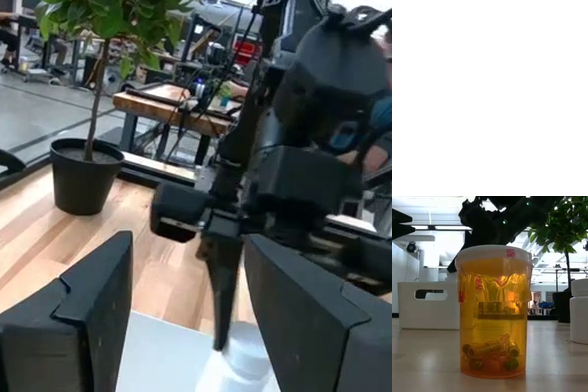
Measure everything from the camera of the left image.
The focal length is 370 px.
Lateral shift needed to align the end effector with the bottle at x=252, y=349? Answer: 5.1 cm right
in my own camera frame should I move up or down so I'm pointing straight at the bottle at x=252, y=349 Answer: down
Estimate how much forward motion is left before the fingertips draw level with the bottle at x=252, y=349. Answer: 10.0 cm
